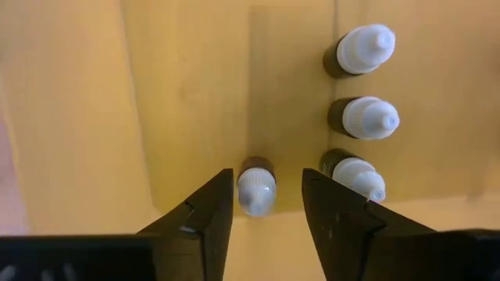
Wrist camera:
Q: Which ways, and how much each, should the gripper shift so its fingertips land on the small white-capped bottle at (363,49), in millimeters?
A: right: 32, up: 54, forward: 3
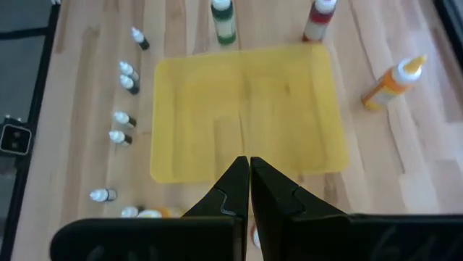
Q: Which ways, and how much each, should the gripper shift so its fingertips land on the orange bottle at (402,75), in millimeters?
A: right: 202, up: 18, forward: 196
